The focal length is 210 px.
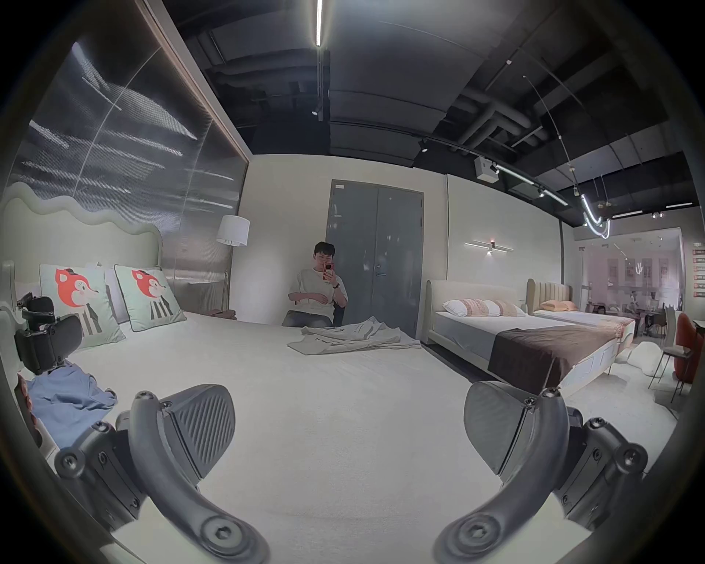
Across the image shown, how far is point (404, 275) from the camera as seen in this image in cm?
296.6

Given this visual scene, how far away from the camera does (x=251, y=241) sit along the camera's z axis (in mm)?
2686

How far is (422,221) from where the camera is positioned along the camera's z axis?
2987 mm

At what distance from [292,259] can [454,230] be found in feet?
8.242

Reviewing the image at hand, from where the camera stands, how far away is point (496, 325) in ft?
5.584

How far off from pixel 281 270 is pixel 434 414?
8.640 ft

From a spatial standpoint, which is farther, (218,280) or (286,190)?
(286,190)

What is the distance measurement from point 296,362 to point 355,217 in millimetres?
2495

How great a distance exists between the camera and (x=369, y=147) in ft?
8.465

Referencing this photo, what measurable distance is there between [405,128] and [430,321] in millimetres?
2575

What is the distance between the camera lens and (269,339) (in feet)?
3.137

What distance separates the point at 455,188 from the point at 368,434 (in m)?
3.680

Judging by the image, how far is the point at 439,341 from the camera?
2471mm

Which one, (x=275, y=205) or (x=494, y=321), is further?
(x=275, y=205)

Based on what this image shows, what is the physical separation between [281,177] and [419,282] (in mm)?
2598

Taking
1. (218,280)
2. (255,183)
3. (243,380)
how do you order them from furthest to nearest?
(255,183)
(218,280)
(243,380)

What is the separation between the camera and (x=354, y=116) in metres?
1.960

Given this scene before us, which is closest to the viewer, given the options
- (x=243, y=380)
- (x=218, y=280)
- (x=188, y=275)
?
(x=243, y=380)

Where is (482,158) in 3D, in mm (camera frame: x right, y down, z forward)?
(2384, -2280, 2900)

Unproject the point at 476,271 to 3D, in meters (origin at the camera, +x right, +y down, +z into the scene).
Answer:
(2.032, -0.190, 3.043)

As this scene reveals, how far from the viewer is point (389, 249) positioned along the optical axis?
2936mm

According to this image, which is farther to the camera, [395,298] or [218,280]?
[395,298]

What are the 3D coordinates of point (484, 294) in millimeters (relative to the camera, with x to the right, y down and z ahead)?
(2057, 179, 2832)
